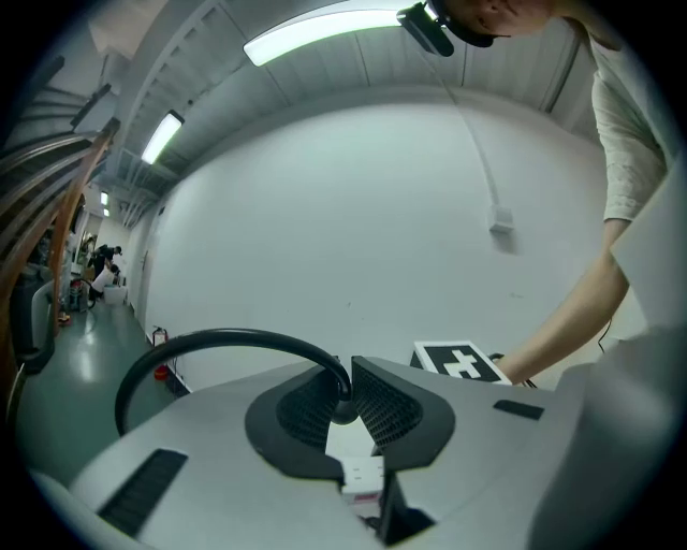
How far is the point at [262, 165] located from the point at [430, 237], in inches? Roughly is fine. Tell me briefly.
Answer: The point at [262, 165] and the point at [430, 237] sit about 43 in from each other.
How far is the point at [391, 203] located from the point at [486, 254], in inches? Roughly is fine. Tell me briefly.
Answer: The point at [391, 203] and the point at [486, 254] sit about 15 in from each other.
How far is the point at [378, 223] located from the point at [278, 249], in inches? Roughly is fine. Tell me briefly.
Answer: The point at [378, 223] and the point at [278, 249] sit about 18 in from each other.
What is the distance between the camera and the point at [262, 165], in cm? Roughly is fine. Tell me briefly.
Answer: Looking through the camera, the point at [262, 165] is about 87 cm away.
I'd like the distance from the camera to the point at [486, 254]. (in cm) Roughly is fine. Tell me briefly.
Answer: The point at [486, 254] has a depth from the camera of 45 cm.
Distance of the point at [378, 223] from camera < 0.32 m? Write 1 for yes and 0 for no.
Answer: 0
